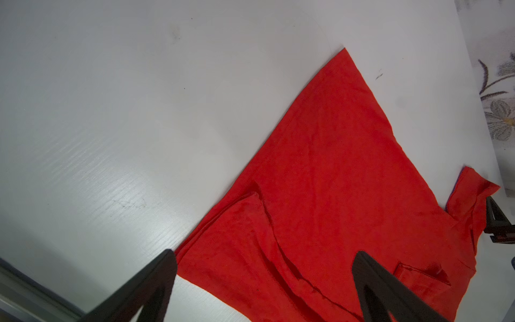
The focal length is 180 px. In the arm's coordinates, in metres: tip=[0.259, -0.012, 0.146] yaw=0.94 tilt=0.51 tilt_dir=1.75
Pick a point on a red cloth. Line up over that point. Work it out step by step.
Red cloth: at (330, 195)
Where the gripper would land: (219, 190)
Gap right in the image ≈ 0.170 m
Gap up in the image ≈ -0.023 m
Image right, in the arm's axes = (cos(yaw), sin(yaw)) = (cos(0.94), sin(0.94)) = (0.590, 0.808)
Image up, in the arm's axes = (-sin(yaw), cos(yaw)) = (-0.808, 0.590)
Move = gap right · image right + gap up · image up = 0.170 · (0.590, 0.808) + (-0.023) · (-0.808, 0.590) = (0.119, 0.124) m
New position = tip + move = (0.259, -0.012) + (0.119, 0.124) = (0.378, 0.112) m
Distance to move = √(0.119² + 0.124²) = 0.172 m
Lined up before the move (within 0.02 m)? 0.172 ≥ 0.02, so no
